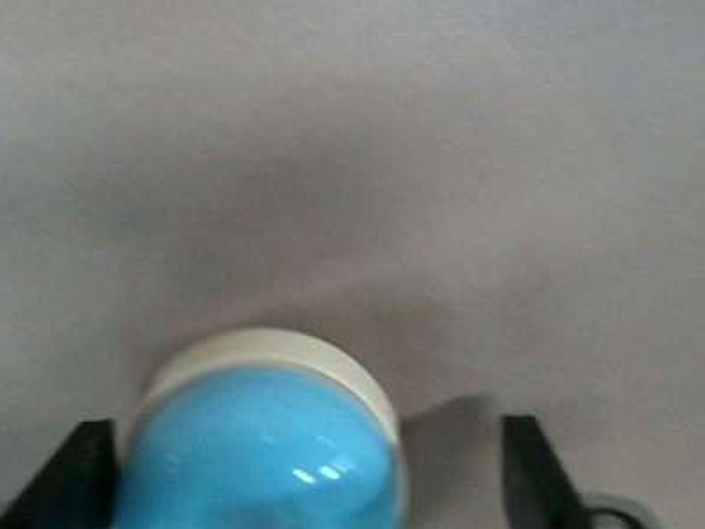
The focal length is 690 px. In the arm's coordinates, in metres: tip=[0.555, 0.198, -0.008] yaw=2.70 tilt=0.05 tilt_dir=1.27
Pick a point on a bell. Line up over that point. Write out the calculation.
Bell: at (261, 492)
Spot straight below the gripper: (308, 433)
Offset right in the image ≈ -0.007 m
Offset up in the image ≈ 0.008 m, after correcting for the viewing angle (in raw pixels, the point is below the landing spot)
Image right, in the arm's axes = (cos(yaw), sin(yaw)) = (cos(2.70), sin(2.70)) = (-0.904, 0.427)
Image up, in the arm's axes = (-sin(yaw), cos(yaw)) = (-0.427, -0.904)
Move = offset right × image right + offset up × image up = -0.007 × (-0.904, 0.427) + 0.008 × (-0.427, -0.904) = (0.003, -0.010) m
Target = tip + move = (0.555, 0.198) + (0.003, -0.010) = (0.558, 0.188) m
Distance to move = √(0.003² + (-0.010)²) = 0.010 m
Lined up before the move (within 0.02 m)? 0.010 < 0.02, so yes
